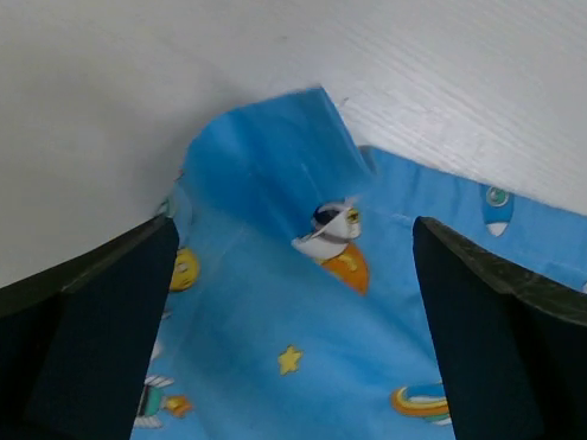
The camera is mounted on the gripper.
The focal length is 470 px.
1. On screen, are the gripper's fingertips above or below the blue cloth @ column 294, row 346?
above
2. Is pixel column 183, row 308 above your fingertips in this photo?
no
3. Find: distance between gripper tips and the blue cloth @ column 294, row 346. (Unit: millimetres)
98 mm
